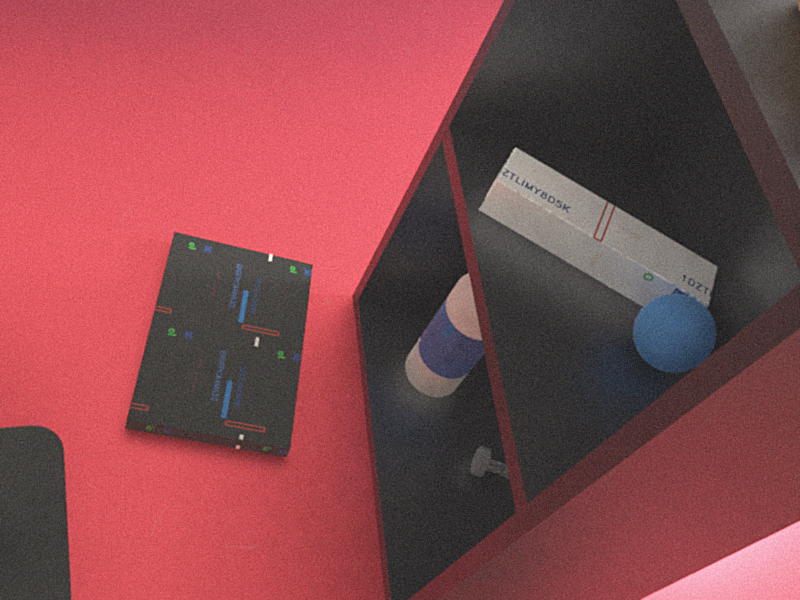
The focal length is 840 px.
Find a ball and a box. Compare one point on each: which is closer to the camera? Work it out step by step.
Ball: at (674, 333), depth ≈ 58.2 cm
Box: at (224, 347), depth ≈ 81.0 cm
Comparison: 58.2 < 81.0
Closer to the camera: ball
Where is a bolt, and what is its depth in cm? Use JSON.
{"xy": [486, 463], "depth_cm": 80.9}
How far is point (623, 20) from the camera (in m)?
0.625
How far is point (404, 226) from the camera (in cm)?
80.2
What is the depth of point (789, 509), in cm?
54.6
